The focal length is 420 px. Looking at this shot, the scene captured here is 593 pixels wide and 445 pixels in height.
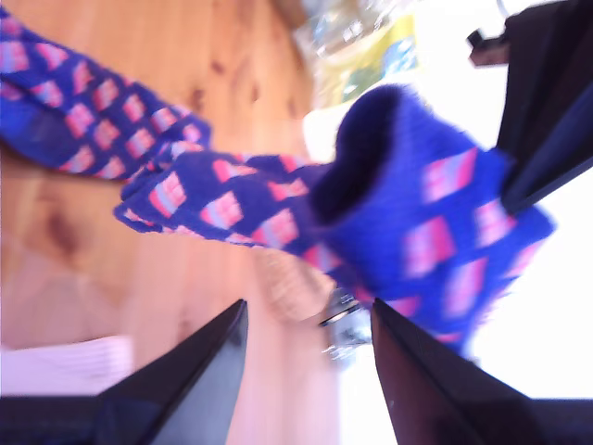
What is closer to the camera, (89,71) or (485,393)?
(485,393)

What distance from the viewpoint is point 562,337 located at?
0.586 meters

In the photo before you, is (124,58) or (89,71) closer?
(89,71)

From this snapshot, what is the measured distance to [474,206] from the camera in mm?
142

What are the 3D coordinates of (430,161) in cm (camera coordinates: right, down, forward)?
(4.0, -2.0, 13.1)

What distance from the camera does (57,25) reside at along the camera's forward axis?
0.292 meters

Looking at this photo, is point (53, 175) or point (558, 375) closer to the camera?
point (53, 175)

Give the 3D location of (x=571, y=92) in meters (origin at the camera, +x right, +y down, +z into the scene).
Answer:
(0.088, -0.044, 0.138)

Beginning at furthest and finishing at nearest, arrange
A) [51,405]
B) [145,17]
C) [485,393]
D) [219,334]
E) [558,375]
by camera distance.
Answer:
1. [558,375]
2. [145,17]
3. [219,334]
4. [485,393]
5. [51,405]

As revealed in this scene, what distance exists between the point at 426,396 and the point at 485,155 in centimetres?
8.5

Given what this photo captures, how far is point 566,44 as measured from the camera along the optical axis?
159 millimetres

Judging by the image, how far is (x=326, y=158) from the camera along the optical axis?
0.736 m

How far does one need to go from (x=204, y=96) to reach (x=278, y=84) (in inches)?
9.23

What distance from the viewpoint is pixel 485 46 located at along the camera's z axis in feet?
0.725

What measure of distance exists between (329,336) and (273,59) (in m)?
0.444

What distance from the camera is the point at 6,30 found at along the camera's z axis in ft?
0.751

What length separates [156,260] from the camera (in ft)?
1.112

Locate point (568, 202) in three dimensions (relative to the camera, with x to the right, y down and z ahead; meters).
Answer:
(0.402, -0.034, 0.638)

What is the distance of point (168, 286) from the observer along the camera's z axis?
1.136 ft

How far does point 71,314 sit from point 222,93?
31.4 centimetres

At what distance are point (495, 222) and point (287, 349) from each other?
1.365ft

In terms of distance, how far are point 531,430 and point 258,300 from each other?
437 millimetres

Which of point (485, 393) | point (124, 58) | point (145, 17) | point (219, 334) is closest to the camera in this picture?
point (485, 393)
